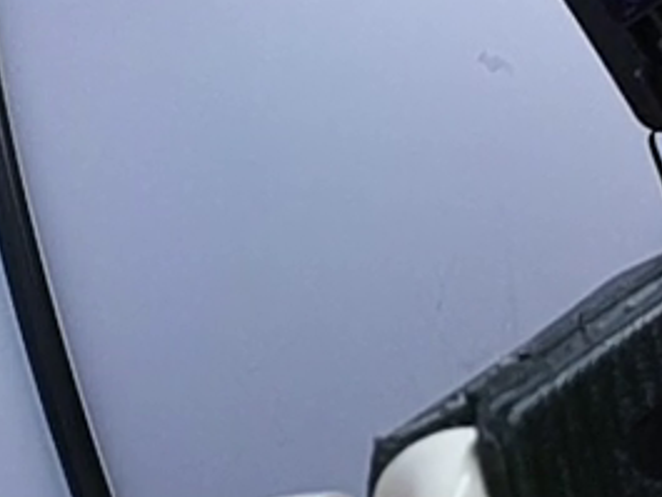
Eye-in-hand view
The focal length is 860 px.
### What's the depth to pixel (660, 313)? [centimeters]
In this image, the depth of pixel (660, 313) is roughly 9.0 cm.

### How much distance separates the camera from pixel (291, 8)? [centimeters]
Looking through the camera, pixel (291, 8) is about 71.6 cm away.

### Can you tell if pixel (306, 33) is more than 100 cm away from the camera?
no

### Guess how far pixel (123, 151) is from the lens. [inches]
Pixel (123, 151) is at a depth of 31.5 in.

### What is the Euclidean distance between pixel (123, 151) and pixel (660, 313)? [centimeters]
A string stretched from pixel (123, 151) to pixel (660, 313) would measure 75.4 cm.

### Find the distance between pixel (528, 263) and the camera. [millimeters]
The camera is separated from pixel (528, 263) by 661 mm.

